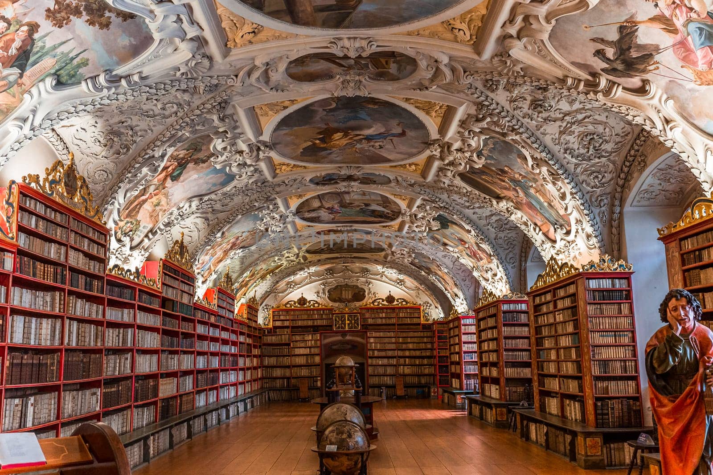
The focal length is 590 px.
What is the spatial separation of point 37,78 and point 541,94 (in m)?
6.62

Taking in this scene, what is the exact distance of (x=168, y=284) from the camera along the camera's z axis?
45.1 ft

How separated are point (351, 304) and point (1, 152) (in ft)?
75.6

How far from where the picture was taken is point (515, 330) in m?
16.2

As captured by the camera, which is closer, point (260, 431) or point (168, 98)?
point (168, 98)

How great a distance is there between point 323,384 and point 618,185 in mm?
19624

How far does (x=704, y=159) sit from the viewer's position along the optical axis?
7297mm

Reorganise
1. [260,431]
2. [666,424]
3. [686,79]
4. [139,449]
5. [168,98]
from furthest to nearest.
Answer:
1. [260,431]
2. [139,449]
3. [168,98]
4. [686,79]
5. [666,424]

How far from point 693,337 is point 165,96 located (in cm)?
727

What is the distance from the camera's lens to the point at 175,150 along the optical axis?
33.7ft

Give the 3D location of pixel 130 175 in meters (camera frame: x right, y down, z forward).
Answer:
(-3.72, -1.02, 9.71)

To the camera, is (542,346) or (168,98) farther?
(542,346)

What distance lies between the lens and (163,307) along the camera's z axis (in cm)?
1362

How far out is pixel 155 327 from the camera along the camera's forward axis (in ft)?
41.7

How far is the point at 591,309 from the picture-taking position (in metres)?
10.5

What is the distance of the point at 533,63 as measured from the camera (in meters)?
7.76

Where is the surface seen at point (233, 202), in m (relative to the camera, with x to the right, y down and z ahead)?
(-2.99, -0.86, 14.39)

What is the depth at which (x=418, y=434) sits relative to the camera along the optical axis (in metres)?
14.3

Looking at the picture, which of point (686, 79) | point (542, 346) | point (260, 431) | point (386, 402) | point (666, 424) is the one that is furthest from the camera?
point (386, 402)

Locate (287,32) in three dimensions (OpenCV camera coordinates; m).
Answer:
(-0.88, -2.62, 7.55)

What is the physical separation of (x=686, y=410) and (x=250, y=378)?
21.7m

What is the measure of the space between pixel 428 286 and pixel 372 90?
18539mm

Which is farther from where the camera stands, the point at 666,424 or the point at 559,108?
the point at 559,108
